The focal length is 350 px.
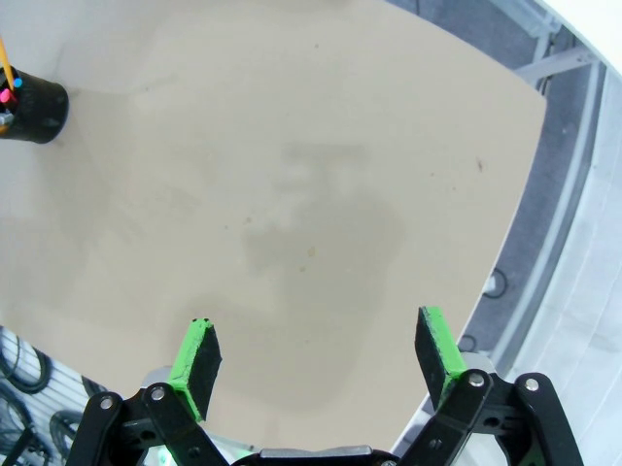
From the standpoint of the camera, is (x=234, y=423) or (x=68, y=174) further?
(x=234, y=423)

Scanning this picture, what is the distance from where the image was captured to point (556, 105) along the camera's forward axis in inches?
47.63

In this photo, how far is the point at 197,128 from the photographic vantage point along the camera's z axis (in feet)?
1.183

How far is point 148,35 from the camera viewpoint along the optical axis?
0.334 metres

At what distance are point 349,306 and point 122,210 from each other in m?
0.289

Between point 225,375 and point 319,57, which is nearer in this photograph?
point 319,57

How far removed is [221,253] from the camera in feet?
1.268

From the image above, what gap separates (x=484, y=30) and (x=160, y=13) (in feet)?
4.597

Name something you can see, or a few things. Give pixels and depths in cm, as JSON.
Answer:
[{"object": "holder", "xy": [34, 109], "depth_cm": 27.7}]

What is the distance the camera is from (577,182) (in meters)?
1.224

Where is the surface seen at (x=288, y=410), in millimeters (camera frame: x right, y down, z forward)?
(-31, 225, 430)

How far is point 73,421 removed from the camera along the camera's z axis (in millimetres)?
551

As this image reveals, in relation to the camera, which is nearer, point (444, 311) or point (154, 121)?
point (154, 121)

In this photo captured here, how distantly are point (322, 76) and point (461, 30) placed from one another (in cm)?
122.1

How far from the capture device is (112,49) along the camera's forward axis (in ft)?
1.092

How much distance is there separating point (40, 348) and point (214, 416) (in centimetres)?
27.7

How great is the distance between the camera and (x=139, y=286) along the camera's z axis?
15.13 inches

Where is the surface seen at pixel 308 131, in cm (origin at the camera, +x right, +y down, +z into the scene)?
(-0.3, -11.9, 37.1)
